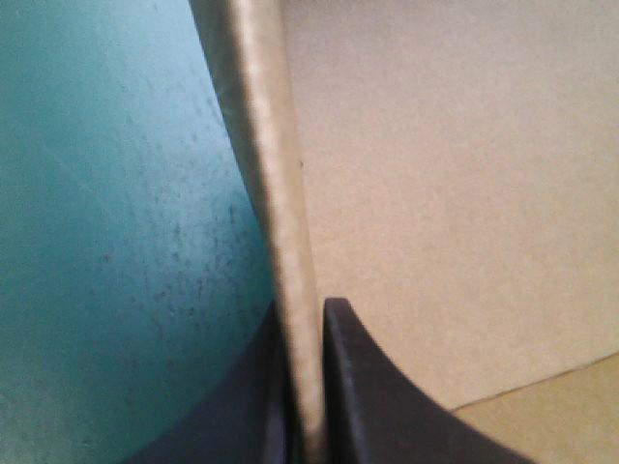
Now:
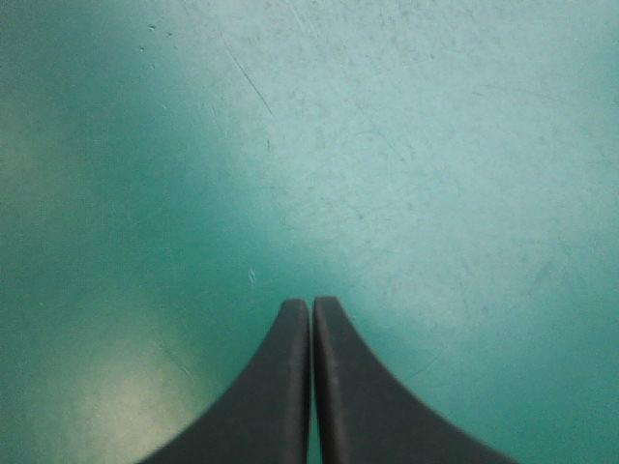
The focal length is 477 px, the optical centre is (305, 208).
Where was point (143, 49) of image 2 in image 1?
out of view
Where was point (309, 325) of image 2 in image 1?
on the gripper
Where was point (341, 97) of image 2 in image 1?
out of view
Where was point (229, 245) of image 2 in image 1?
out of view
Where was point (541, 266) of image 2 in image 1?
out of view
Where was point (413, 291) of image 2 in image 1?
out of view
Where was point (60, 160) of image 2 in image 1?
out of view
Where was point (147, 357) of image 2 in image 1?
out of view
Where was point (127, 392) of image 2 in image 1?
out of view
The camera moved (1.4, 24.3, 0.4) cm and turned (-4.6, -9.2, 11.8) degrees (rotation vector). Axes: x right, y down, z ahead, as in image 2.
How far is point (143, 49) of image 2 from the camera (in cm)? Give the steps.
Match in image 1: out of view, so can't triangulate
Depth ≈ 26.0 cm
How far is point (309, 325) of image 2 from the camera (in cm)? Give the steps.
Match in image 1: it moves with the camera, so can't triangulate
Depth ≈ 10.5 cm
